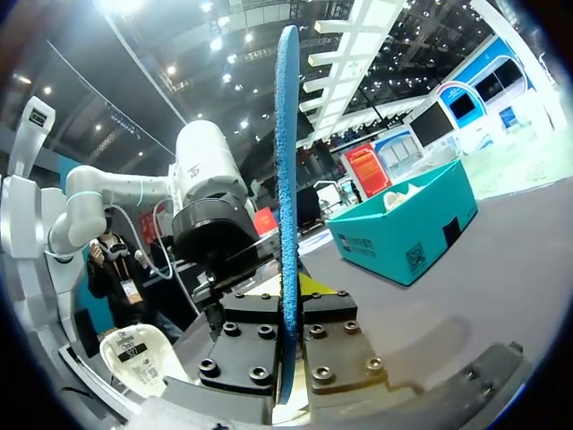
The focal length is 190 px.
Query: Which of the spot at <220, 219> and the spot at <342, 265> is at the greater distance from the camera?
Result: the spot at <342, 265>
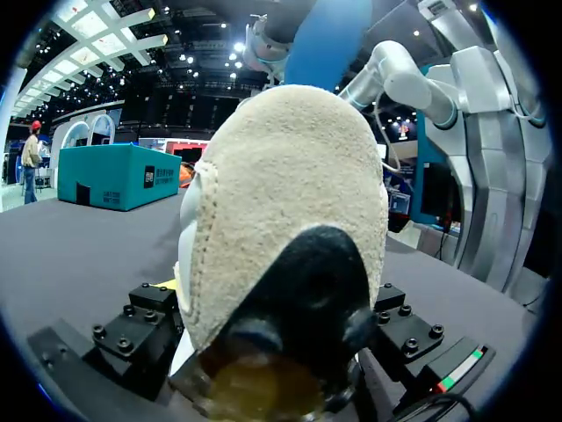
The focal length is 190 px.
Query: Which of the spot at <320, 194> and the spot at <129, 186> is at the greater distance from the camera?
Result: the spot at <129, 186>
